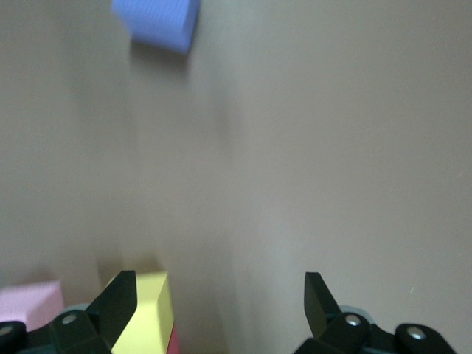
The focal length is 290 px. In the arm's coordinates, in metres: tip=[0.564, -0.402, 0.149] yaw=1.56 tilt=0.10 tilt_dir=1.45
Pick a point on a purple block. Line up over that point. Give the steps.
Purple block: pixel (157, 22)
Spot straight below the gripper: (215, 222)
Error right in the image ≈ -0.045 m
Error up in the image ≈ 0.186 m
Image right, in the arm's axes = (cos(yaw), sin(yaw)) = (cos(1.56), sin(1.56)) = (0.011, 1.000)
Image up, in the arm's axes = (-sin(yaw), cos(yaw)) = (-1.000, 0.011)
Move = error right * image right + error up * image up = -0.045 * (0.011, 1.000) + 0.186 * (-1.000, 0.011) = (-0.186, -0.043) m
Goal = tip + move = (0.564, -0.402) + (-0.186, -0.043) = (0.378, -0.445) m
Distance to move = sqrt((-0.186)^2 + (-0.043)^2) = 0.191 m
Lined up before the move (within 0.02 m)? 0.191 >= 0.02, so no
